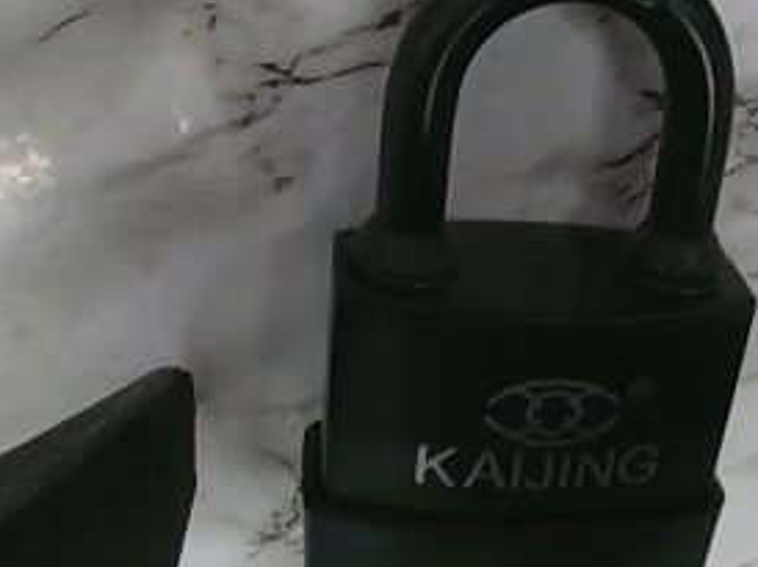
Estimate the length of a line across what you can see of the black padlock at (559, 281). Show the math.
Physical size ≈ 5.2 cm
Opposite edges: (335, 247), (750, 311)
Size in the image = √((750 - 335)² + (311 - 247)²) = 420 px
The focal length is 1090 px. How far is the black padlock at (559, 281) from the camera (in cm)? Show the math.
Distance from the camera = focal length · physical size / size in the image = 1090 · 5.2 / 420 = 13.5 cm
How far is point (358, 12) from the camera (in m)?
0.129
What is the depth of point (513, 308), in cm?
12.6
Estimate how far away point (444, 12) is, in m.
0.118
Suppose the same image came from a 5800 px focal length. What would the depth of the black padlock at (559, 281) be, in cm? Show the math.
Distance from the camera = focal length · physical size / size in the image = 5800 · 5.2 / 420 = 71.8 cm
